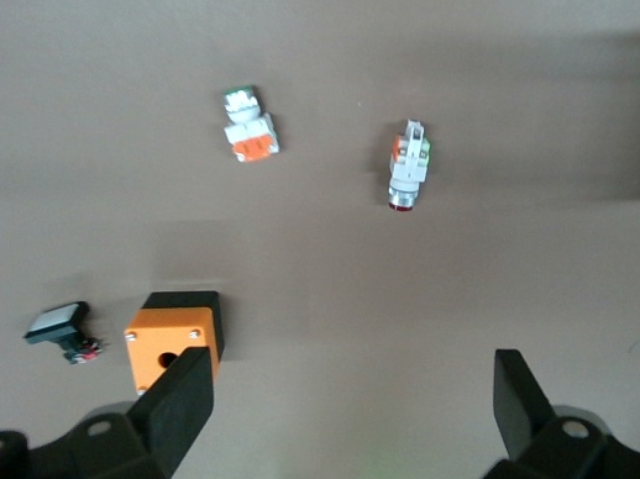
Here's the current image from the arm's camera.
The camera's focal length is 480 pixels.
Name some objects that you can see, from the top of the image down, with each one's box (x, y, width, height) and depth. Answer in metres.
- white and orange toy: [224, 86, 55, 76]; 0.422 m
- white and orange toy: [389, 120, 41, 91]; 0.433 m
- orange and black block: [125, 291, 99, 103]; 0.450 m

